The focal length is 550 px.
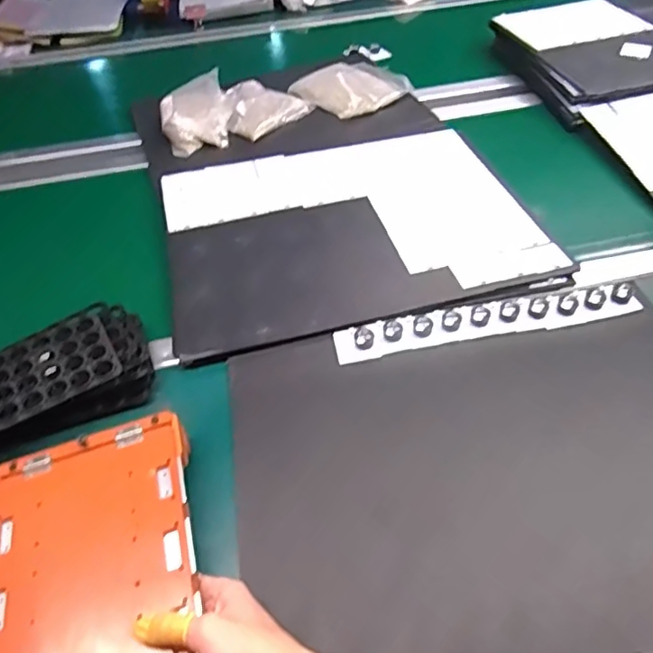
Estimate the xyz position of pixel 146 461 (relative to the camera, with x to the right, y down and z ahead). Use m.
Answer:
(-0.159, 0.119, 0.485)

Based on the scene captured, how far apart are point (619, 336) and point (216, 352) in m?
0.441

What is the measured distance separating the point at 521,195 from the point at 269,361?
44.5cm

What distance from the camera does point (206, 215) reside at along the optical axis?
30.07 inches

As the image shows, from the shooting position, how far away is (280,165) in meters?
0.840

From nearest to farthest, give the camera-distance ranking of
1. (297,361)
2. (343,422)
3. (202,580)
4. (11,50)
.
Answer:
(202,580)
(343,422)
(297,361)
(11,50)

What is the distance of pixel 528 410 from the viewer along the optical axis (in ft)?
1.713

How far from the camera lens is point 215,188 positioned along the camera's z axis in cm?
80.4

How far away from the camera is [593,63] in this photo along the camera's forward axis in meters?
0.926

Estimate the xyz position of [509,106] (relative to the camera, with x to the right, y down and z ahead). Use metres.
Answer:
(0.329, -0.396, 0.989)

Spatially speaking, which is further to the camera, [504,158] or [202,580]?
[504,158]

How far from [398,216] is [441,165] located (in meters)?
0.143

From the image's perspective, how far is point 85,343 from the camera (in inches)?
22.91

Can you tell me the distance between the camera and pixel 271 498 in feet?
1.655

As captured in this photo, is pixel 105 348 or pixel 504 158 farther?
pixel 504 158

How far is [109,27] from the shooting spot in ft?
4.279

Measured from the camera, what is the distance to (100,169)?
0.942 m

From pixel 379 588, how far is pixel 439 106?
83.3cm

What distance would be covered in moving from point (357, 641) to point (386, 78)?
0.930m

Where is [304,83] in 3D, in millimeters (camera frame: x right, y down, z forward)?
(-41, -452, 1020)

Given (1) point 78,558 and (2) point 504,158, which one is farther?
(2) point 504,158

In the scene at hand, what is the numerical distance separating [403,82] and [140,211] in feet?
1.730

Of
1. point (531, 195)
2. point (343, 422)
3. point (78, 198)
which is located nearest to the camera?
point (343, 422)
